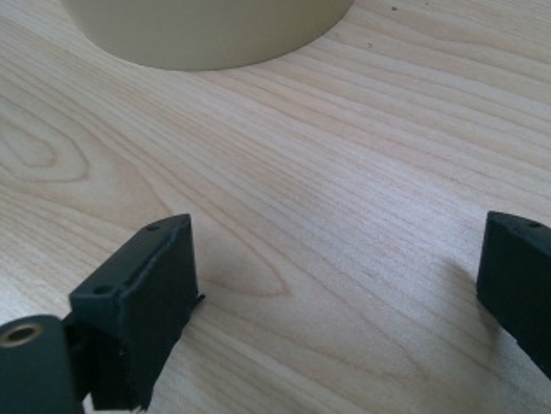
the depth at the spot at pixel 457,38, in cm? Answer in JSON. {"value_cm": 14.9}
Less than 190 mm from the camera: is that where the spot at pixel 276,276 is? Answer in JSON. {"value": true}
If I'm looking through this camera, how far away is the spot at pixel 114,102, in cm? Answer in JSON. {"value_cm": 14.3}
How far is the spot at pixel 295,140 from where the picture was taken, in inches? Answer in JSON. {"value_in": 5.1}
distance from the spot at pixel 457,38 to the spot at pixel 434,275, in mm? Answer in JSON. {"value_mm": 105}
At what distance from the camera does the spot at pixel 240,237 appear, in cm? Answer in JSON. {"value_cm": 11.3}
